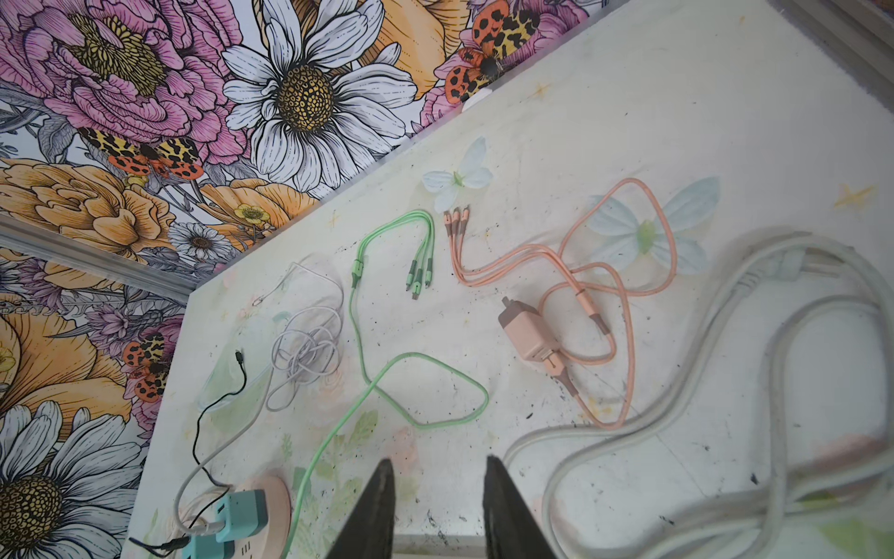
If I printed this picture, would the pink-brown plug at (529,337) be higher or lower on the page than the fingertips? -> In the picture, the pink-brown plug at (529,337) appears higher than the fingertips.
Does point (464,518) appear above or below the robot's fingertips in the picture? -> Point (464,518) appears below the robot's fingertips in the picture.
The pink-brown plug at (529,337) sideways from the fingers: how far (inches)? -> Roughly 3 in right.
